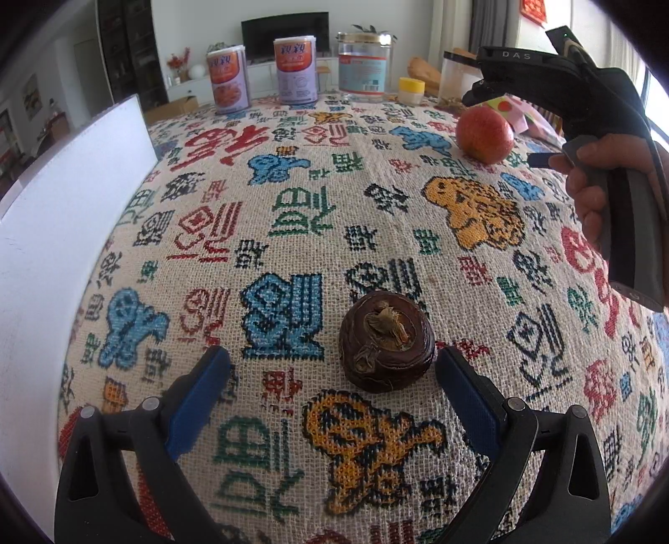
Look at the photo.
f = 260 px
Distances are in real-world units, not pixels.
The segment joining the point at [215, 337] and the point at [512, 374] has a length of 154 millimeters.
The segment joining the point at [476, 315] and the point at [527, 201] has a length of 149 millimeters.
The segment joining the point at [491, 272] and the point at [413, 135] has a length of 205 millimeters.
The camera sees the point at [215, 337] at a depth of 119 millimeters.
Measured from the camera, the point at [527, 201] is 181 millimeters away.
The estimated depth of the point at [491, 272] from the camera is 141 millimeters.
